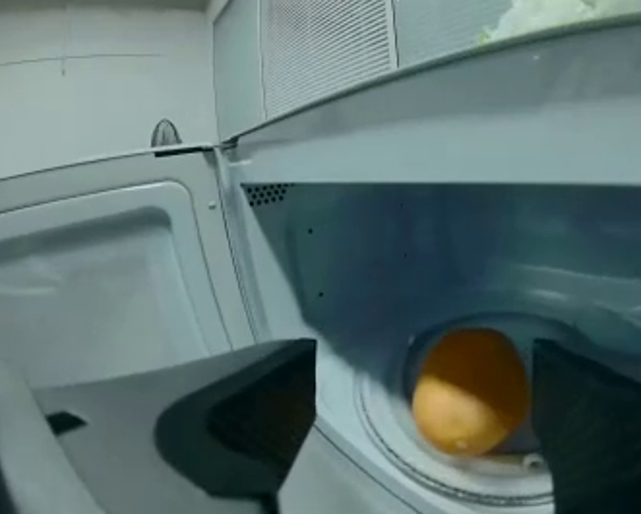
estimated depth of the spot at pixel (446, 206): 35 centimetres
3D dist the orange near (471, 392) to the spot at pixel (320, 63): 139 centimetres
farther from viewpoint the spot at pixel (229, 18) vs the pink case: no pink case in this image
